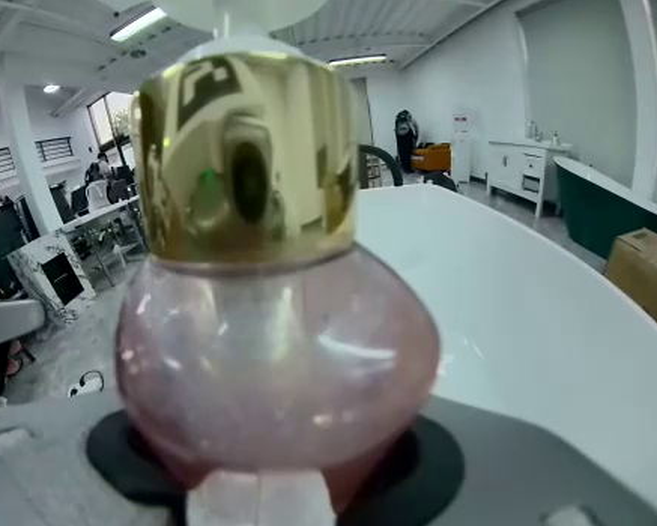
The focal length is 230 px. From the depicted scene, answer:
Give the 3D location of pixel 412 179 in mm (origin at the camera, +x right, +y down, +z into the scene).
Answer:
(1711, -1629, 4419)

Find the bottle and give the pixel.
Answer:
(272, 346)

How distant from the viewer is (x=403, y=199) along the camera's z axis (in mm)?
1283

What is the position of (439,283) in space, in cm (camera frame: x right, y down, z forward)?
(60.0, 10.7, 121.3)

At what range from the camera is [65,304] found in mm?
1188

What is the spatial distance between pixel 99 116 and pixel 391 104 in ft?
31.470

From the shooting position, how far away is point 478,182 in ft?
12.530

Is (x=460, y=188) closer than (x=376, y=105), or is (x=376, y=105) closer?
(x=460, y=188)

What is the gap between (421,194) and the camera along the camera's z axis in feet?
4.114

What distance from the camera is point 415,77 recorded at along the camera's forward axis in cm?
462.1

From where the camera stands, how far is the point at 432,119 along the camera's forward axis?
4649mm

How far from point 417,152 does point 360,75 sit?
8.989ft

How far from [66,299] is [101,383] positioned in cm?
125.0

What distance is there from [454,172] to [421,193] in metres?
3.545

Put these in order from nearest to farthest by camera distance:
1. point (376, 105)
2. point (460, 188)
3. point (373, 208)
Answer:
point (373, 208)
point (460, 188)
point (376, 105)

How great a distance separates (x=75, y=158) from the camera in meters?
4.577

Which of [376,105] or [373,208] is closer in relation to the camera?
[373,208]

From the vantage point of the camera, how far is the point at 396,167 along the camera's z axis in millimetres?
560
